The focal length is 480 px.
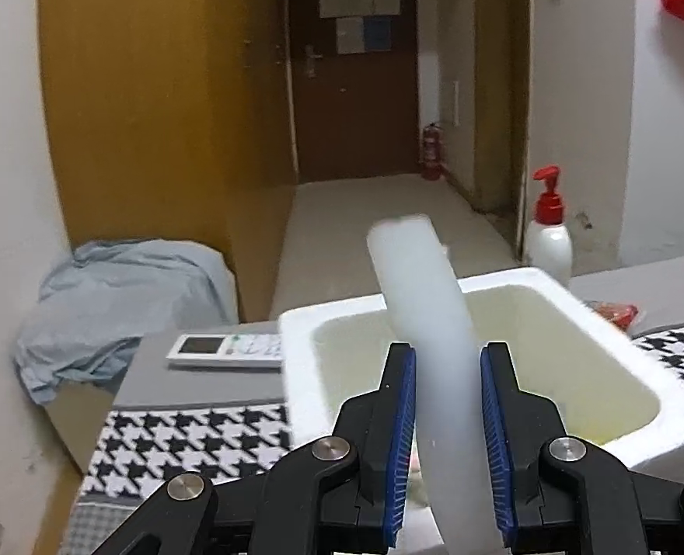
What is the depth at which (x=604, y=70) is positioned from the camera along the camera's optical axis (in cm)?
131.9

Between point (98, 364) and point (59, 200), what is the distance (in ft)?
2.204

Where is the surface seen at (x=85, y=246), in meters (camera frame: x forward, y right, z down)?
(1.438, -0.867, -0.081)

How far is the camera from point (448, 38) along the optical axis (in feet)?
10.380

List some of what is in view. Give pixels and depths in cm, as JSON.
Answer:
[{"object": "remote control", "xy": [226, 350], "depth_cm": 52.1}]

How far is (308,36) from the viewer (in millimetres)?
3458

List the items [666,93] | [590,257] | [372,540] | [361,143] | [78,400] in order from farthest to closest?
[361,143], [590,257], [666,93], [78,400], [372,540]

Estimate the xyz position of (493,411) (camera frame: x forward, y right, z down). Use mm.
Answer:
(93, 30, 28)

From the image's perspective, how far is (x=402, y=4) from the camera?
132.05 inches

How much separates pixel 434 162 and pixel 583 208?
2.182 m

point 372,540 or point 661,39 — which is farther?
point 661,39

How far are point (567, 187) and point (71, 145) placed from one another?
1.832 m

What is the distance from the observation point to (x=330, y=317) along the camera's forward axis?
0.281m

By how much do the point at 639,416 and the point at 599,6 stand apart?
63.50 inches

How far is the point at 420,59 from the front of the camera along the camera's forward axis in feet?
11.676

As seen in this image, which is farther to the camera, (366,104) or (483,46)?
(366,104)

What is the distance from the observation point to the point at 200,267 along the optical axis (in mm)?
1352

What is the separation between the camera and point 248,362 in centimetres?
50.6
